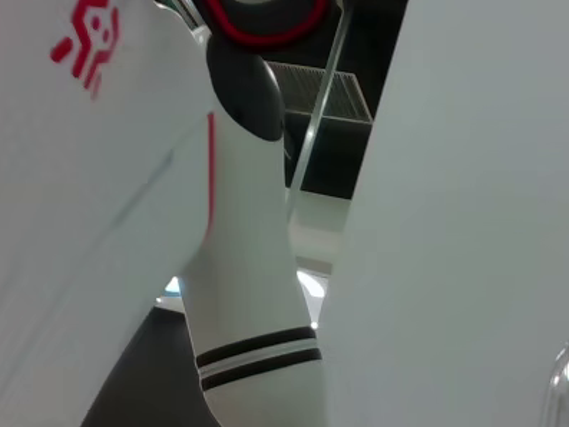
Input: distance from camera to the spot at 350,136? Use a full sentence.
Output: From the look of it, the spot at 350,136 is 383.2 centimeters from the camera.
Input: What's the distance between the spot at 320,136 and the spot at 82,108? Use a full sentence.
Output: A straight line from the spot at 320,136 to the spot at 82,108 would be 363.3 centimeters long.
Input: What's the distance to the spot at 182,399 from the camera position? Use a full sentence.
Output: The spot at 182,399 appears at a camera distance of 478.3 centimeters.
